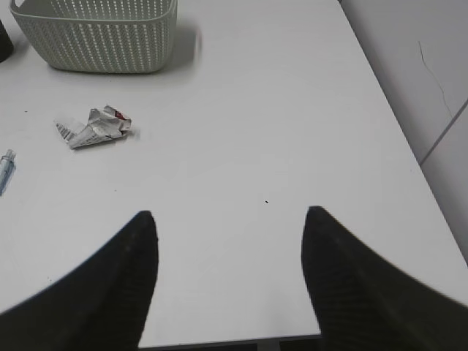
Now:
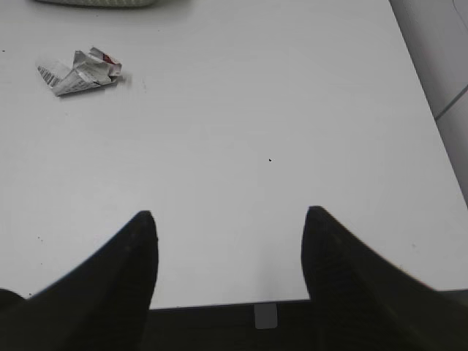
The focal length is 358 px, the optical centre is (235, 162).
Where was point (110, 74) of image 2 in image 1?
[120, 128]
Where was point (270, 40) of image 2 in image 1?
[264, 98]
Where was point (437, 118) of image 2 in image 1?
[421, 164]
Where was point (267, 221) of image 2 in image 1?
[267, 259]
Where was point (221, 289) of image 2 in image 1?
[225, 326]
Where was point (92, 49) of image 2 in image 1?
[106, 107]
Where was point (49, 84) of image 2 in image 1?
[65, 138]
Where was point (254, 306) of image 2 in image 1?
[257, 344]
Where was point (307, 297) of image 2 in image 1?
[309, 333]
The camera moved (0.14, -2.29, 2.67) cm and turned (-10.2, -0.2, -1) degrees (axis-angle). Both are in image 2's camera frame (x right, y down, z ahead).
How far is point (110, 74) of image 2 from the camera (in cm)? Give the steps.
Same point in image 1: (120, 128)
Lens distortion: small
With the camera's turn undone = (120, 128) rotated by (10.2, 0.2, 1) degrees = (119, 60)
Parallax in y = 60 − 74 = -14 px
Pixels from centre = 60 − 162 = -102 px
Depth = (focal length × move down − pixels from centre × move ahead) ÷ parallax = (358 × (-2.29) − (-102) × 2.67) ÷ (-14) = (-819.82 − (-272.34)) ÷ (-14) = -547.48 ÷ (-14) = 39.1 cm
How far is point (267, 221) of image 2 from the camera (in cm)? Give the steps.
Same point in image 1: (267, 259)
Lens distortion: small
With the camera's turn undone = (267, 259) rotated by (10.2, 0.2, 1) degrees = (266, 194)
Parallax in y = 194 − 221 = -27 px
Pixels from centre = 194 − 162 = 32 px
Depth = (focal length × move down − pixels from centre × move ahead) ÷ parallax = (358 × (-2.29) − 32 × 2.67) ÷ (-27) = (-819.82 − 85.44) ÷ (-27) = -905.26 ÷ (-27) = 33.5 cm
